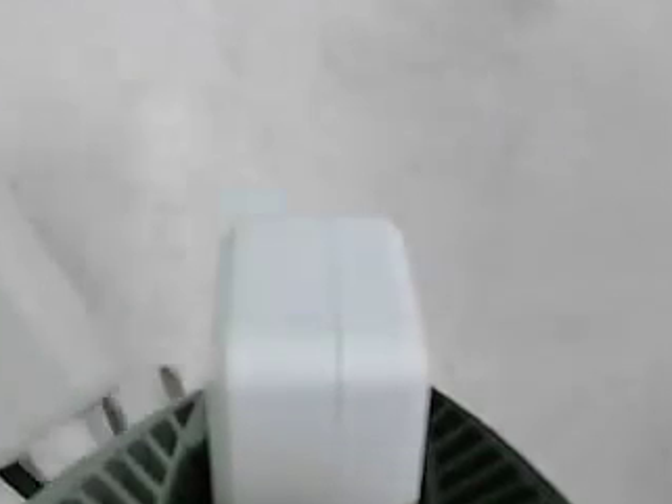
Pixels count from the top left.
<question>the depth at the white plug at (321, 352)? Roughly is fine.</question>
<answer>0.10m</answer>
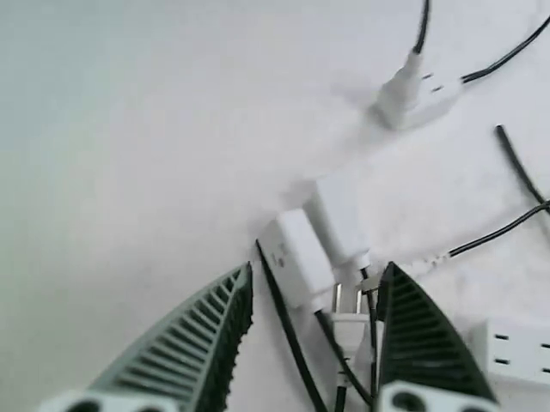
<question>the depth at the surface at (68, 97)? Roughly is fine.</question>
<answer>0.26m</answer>
